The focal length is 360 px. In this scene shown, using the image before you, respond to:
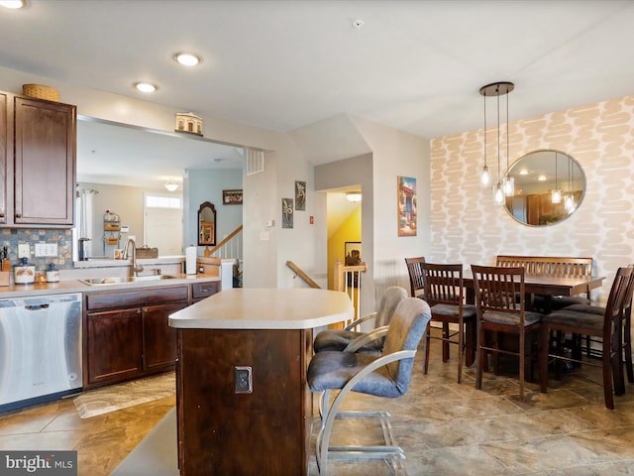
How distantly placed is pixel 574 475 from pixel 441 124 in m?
3.76

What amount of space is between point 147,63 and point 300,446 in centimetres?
289

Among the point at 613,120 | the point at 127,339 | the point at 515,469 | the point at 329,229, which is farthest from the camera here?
the point at 329,229

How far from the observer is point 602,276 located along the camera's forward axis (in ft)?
12.5

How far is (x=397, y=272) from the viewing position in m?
4.77

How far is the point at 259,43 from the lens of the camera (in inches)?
101

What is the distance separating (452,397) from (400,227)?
2.38 metres

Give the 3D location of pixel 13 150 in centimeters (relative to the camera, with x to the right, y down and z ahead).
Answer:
(-229, -66, 272)

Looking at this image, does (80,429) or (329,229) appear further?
(329,229)

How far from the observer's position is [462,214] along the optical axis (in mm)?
4969

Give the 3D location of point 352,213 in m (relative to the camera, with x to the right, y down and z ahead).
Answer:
(0.73, -0.51, 7.55)

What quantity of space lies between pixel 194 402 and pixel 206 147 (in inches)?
183

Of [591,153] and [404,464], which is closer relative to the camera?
[404,464]

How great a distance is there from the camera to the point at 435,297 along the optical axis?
336 cm

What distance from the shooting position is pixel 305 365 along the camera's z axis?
1.65 m

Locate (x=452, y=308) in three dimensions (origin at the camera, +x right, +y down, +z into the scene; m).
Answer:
(1.27, 0.67, 3.40)

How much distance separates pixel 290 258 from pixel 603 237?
3.52 meters

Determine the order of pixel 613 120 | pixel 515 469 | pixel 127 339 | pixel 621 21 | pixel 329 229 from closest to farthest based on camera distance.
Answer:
pixel 515 469 → pixel 621 21 → pixel 127 339 → pixel 613 120 → pixel 329 229

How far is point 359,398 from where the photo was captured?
2.85m

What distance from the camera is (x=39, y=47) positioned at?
2.57 m

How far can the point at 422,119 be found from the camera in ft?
14.2

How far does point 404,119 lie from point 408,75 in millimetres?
1233

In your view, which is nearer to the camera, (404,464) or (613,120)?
(404,464)
